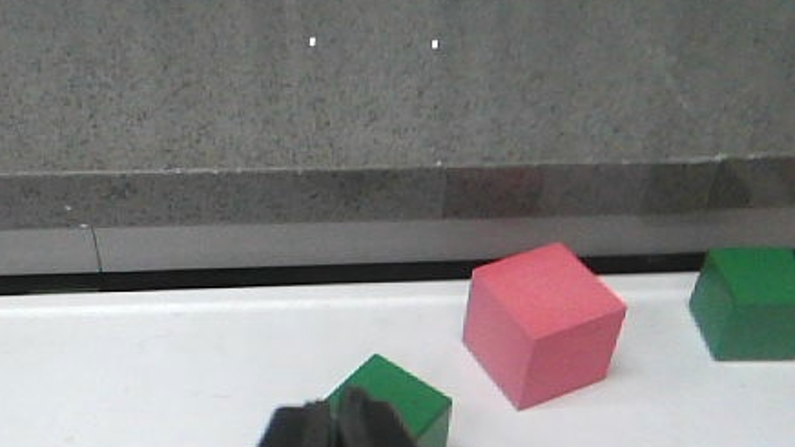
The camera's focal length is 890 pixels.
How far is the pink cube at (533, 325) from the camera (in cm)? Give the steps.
Actual size ≈ 8.8 cm
Edge pixels: (469, 350), (614, 295)
Apparent size = sqrt((614 - 469)^2 + (350 - 295)^2) = 155 px
Distance = focal length * actual size / apparent size = 890 * 8.8 / 155 = 50.5 cm
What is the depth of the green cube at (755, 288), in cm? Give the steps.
Actual size ≈ 6.5 cm
Edge pixels: (755, 249), (755, 360)
Apparent size = 360 - 249 = 111 px
Distance = focal length * actual size / apparent size = 890 * 6.5 / 111 = 52.1 cm
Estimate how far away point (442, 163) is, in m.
0.52
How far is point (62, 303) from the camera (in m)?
0.56
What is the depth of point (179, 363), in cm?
52.6
